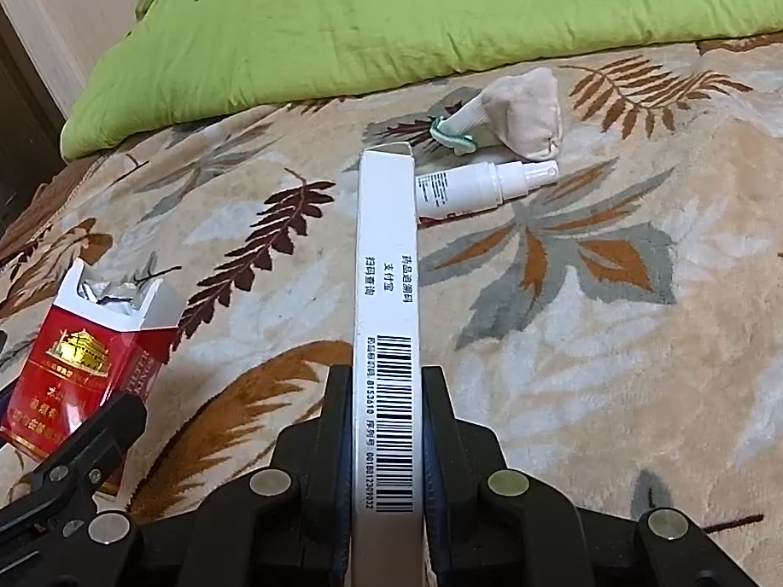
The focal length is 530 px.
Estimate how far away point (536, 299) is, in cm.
25.3
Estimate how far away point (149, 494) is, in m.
0.224
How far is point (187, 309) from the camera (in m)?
0.343
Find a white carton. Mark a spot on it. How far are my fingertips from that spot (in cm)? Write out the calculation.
Where the fingertips would meet: at (382, 390), depth ≈ 12.9 cm
White carton: at (389, 520), depth ≈ 8.8 cm
Ahead = object depth − fingertip depth = 8.8 − 12.9 = -4.1 cm
Right of the fingertips ≈ 0.1 cm
Down from the fingertips ≈ 1.5 cm
Total distance = √(ahead² + right² + down²) = √((-4.1)² + 0.1² + 1.5²) = 4.4 cm
